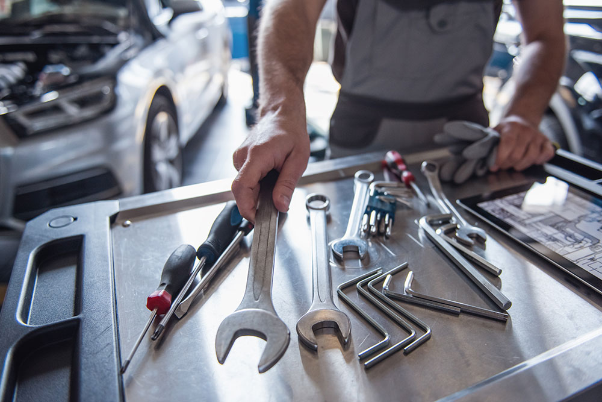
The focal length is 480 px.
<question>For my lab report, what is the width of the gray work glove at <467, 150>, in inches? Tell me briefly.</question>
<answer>3.5 inches or so.</answer>
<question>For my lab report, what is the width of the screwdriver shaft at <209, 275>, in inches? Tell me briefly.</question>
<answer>0.3 inches or so.</answer>
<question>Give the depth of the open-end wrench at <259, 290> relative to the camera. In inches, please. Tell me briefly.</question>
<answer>Depth: 16.2 inches.</answer>
